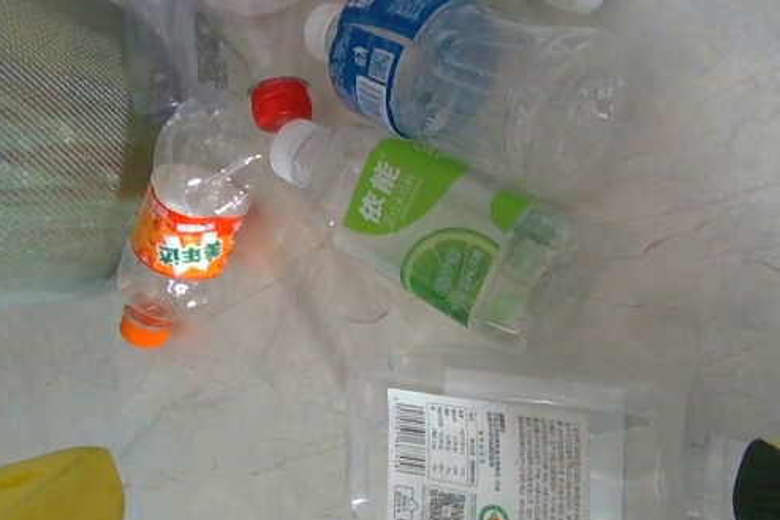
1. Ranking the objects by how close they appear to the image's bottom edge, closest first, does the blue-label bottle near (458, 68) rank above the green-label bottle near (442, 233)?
no
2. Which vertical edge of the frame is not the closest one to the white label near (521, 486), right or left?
left
